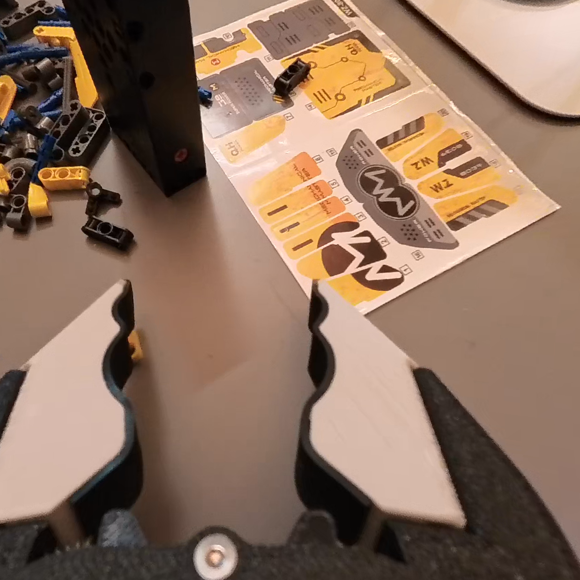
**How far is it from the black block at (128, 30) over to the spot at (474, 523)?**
14.8 cm.

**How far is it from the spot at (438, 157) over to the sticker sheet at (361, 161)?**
3.8 cm.

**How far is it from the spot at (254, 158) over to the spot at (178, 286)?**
8.0 cm.

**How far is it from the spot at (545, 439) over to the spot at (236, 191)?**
16.6 cm.

